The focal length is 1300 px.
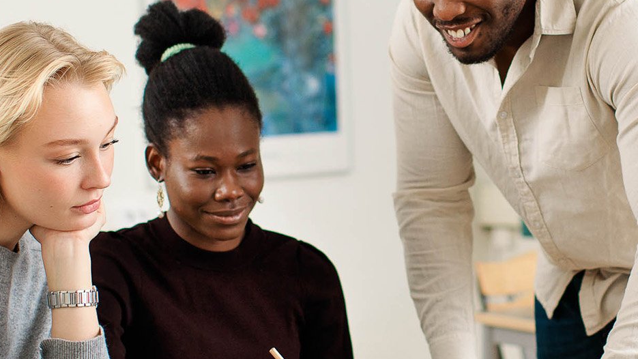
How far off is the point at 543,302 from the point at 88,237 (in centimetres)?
75

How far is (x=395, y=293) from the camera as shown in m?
4.92

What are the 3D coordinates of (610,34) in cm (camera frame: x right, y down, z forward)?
(37, -19, 166)

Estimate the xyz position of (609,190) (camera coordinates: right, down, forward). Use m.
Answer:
(0.40, 0.02, 1.78)

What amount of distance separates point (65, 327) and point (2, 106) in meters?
0.29

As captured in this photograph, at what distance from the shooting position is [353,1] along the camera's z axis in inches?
189

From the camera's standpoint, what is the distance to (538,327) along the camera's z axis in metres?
2.05

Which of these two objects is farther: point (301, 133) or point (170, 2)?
point (301, 133)

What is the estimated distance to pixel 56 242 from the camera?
1.61 metres

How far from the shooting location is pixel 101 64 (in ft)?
5.21

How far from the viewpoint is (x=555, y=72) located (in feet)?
5.85

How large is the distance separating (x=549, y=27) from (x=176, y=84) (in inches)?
23.5

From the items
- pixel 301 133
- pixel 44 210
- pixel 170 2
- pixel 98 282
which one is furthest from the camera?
pixel 301 133

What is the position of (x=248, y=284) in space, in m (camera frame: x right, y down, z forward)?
(-0.10, 0.16, 1.93)

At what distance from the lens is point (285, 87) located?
4634 mm

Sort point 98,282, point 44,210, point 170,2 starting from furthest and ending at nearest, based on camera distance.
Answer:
1. point 170,2
2. point 98,282
3. point 44,210

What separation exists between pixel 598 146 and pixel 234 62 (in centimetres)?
60

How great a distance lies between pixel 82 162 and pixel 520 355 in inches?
144

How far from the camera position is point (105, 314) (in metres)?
1.81

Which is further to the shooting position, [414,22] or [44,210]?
[414,22]

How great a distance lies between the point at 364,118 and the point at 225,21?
679 mm

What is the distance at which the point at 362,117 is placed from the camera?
4.84 metres

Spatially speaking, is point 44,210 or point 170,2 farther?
point 170,2
